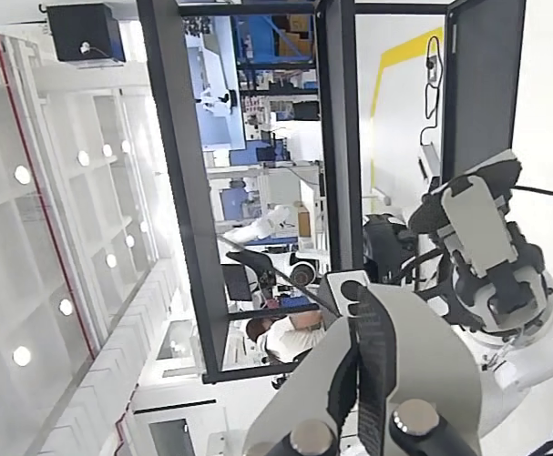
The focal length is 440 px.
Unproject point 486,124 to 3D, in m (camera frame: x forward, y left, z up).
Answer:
(0.877, -0.421, 0.213)

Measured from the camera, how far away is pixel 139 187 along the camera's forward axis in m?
5.616

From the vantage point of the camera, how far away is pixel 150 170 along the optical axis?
556.9cm

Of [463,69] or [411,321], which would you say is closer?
[411,321]

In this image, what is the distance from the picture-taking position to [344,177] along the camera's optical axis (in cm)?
94.9

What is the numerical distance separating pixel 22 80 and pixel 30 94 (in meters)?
0.121

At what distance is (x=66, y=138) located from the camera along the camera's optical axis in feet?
16.283

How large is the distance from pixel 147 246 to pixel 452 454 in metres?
5.904

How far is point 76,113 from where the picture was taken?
5.146 meters

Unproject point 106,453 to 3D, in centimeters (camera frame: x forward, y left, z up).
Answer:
(400.9, 154.6, -204.3)

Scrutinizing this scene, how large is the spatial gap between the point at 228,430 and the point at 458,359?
5051mm

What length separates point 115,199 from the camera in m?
5.522

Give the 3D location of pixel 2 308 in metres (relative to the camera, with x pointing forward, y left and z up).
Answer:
(3.842, 2.175, -0.672)

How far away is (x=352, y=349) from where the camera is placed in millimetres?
104

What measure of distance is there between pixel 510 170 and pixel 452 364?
149mm

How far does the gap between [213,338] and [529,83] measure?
0.713m

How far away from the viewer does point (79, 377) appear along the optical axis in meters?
4.462

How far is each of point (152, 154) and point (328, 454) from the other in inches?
224.35

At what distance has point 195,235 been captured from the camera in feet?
2.802
